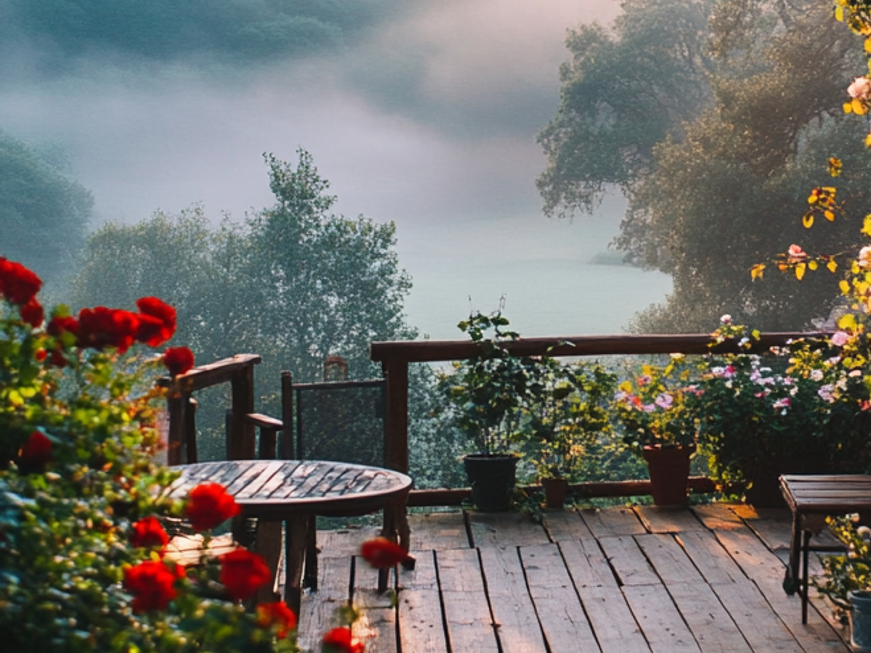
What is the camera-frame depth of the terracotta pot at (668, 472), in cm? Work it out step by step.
Edge pixels: (668, 445), (668, 507)
Real size across the view ≈ 29.5 cm
Size in the image = 507 - 445 = 62 px
Focal length ≈ 1440 px
Distance from the camera = focal length × real size / size in the image = 1440 × 29.5 / 62 = 685.2 cm
